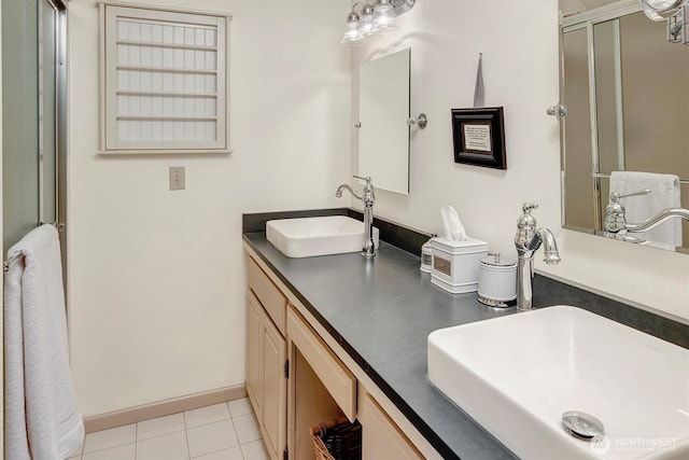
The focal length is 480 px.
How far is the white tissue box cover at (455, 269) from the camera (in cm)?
149.4
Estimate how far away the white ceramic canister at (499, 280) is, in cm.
135.7
